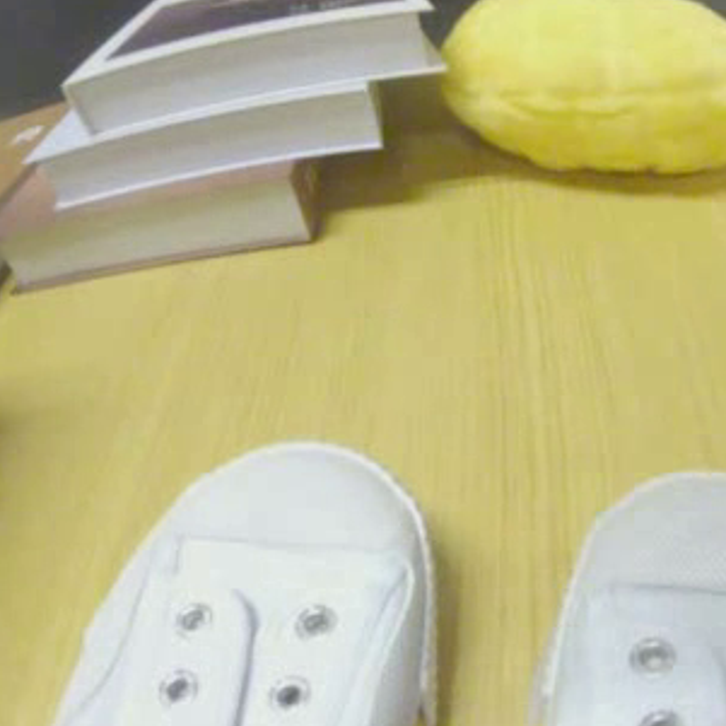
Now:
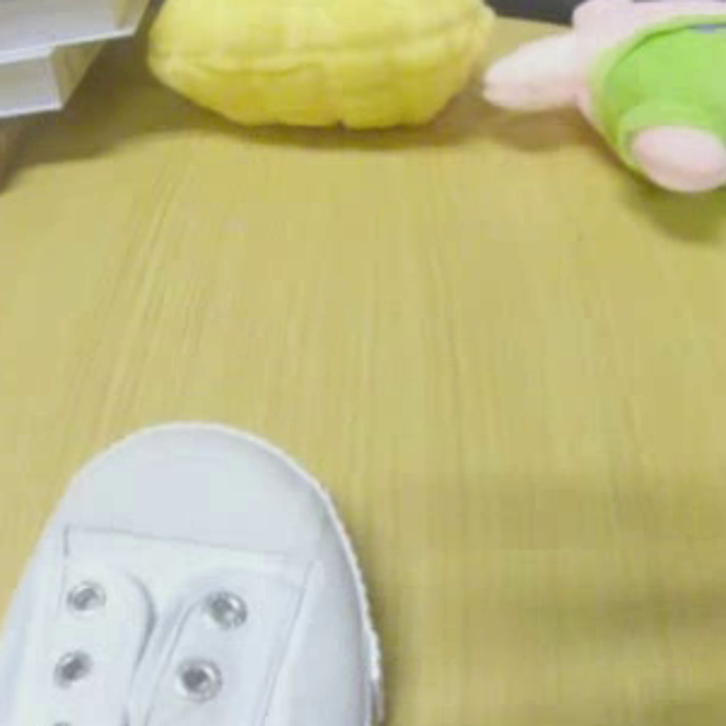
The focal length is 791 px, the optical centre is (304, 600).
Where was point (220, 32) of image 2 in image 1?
[539, 71]
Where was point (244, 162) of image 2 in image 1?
[568, 208]
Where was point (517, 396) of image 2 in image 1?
out of view
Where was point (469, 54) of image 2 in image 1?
out of view
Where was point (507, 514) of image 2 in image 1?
out of view
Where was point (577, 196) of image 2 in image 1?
out of view
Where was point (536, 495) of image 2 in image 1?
out of view
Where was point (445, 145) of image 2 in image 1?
out of view
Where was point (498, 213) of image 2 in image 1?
out of view
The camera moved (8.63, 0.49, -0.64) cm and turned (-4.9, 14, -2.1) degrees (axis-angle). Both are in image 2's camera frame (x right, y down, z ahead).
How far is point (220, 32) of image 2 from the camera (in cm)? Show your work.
Match in image 1: (539, 71)
Lens distortion: too large to triangulate
Estimated depth ≈ 26.6 cm
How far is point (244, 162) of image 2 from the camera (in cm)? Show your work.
Match in image 1: (568, 208)
Lens distortion: too large to triangulate
Estimated depth ≈ 32.0 cm
